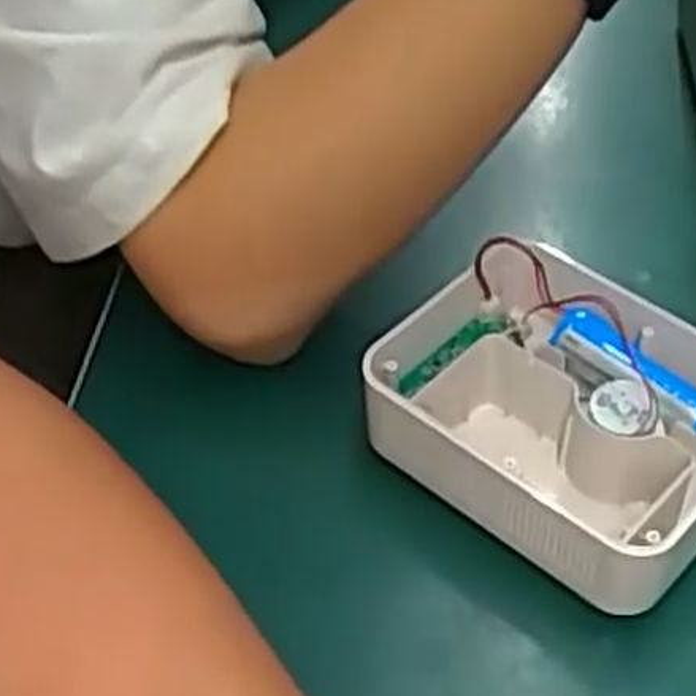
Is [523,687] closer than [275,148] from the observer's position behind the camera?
Yes

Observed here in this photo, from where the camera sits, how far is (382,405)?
0.398 meters

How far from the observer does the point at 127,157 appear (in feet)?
1.286

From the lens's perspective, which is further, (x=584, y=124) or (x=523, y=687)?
(x=584, y=124)

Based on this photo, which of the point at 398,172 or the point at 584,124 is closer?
the point at 398,172

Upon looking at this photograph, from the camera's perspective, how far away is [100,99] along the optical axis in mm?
398

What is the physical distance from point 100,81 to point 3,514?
0.152 meters

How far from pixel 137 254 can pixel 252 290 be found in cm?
5.0

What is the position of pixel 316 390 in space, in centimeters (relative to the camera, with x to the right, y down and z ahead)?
(-1.2, 1.7, 44.7)

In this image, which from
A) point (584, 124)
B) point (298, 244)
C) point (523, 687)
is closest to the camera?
point (523, 687)

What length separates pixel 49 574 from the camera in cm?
32.0

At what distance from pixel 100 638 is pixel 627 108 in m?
0.373

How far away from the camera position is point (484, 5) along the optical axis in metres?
0.367

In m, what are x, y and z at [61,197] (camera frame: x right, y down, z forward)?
(-0.102, -0.053, 0.417)

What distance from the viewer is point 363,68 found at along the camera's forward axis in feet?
1.286

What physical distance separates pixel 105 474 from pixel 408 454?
0.351ft

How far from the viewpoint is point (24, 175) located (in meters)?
0.425

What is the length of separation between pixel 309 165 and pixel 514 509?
136mm

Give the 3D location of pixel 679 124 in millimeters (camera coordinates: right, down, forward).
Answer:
(159, -107, 546)

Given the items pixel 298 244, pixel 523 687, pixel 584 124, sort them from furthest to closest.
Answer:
pixel 584 124, pixel 298 244, pixel 523 687

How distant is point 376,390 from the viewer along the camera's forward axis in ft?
1.299

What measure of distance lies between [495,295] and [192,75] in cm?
14.0

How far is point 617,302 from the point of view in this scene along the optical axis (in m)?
0.417
